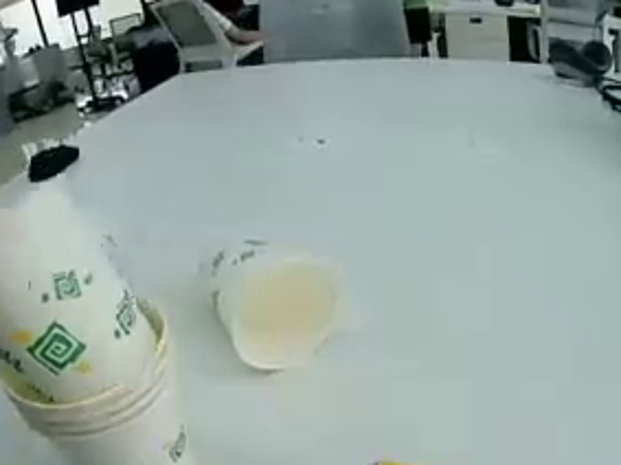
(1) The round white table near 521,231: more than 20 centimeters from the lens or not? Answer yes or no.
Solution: Yes.
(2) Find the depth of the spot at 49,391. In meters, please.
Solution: 0.142
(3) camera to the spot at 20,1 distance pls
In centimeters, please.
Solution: 419.2
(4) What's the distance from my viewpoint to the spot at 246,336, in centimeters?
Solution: 26.8
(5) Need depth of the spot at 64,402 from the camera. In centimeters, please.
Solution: 14.4
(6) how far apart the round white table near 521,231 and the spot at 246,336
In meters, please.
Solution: 0.270
